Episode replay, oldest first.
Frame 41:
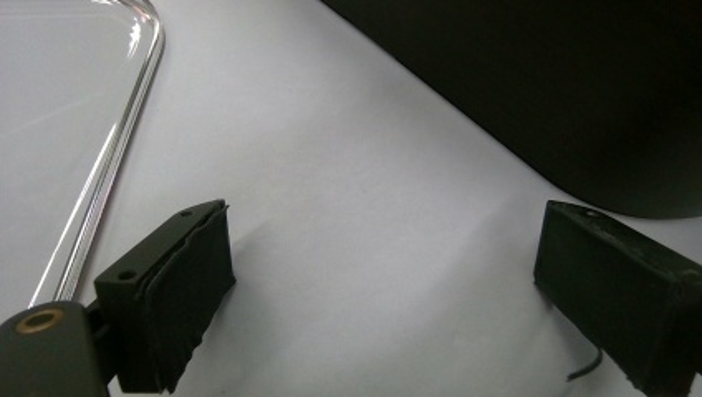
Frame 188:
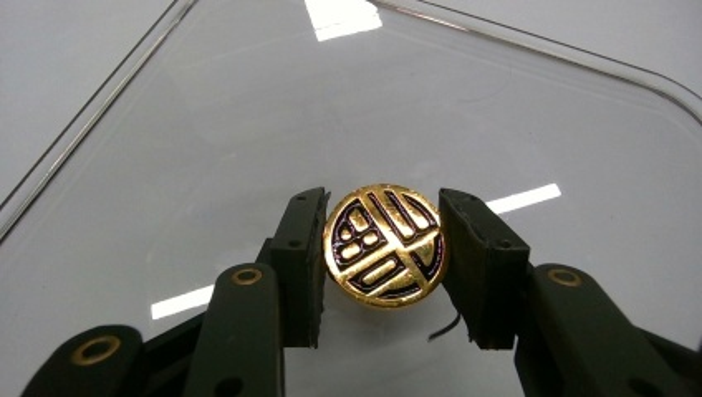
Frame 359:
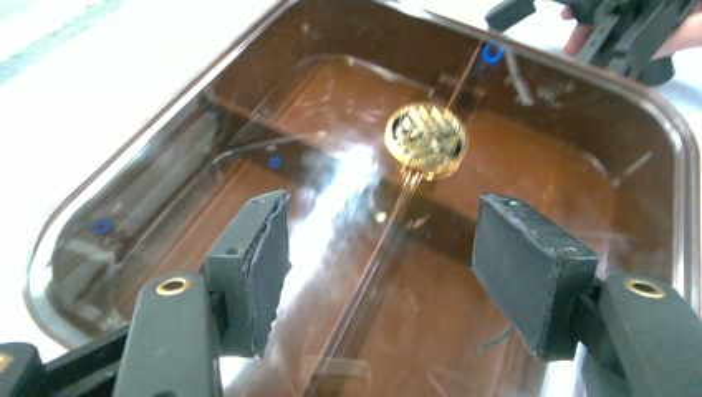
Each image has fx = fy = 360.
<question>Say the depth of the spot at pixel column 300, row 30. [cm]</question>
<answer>It's about 26 cm away.</answer>
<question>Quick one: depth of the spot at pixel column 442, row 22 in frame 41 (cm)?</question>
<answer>Estimated at 11 cm.</answer>
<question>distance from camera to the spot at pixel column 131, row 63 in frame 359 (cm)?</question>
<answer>Around 28 cm.</answer>
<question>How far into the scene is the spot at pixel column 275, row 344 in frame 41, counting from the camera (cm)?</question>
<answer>The depth is 10 cm.</answer>
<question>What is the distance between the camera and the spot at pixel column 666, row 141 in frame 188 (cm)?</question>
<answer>16 cm or so.</answer>
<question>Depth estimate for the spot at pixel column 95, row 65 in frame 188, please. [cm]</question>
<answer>Depth: 17 cm.</answer>
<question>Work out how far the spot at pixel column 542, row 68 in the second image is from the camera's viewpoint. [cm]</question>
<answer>The depth is 17 cm.</answer>
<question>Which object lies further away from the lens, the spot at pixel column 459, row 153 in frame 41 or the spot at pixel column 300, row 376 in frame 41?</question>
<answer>The spot at pixel column 459, row 153 in frame 41, I'd say.</answer>
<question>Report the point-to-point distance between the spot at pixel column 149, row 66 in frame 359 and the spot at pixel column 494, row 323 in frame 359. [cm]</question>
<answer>30 cm or so.</answer>
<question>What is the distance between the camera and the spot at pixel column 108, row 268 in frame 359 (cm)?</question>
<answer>18 cm from the camera.</answer>
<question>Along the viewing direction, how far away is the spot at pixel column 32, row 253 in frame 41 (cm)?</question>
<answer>Somewhere near 11 cm.</answer>
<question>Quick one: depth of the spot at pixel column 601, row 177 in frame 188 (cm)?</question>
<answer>It's 15 cm away.</answer>
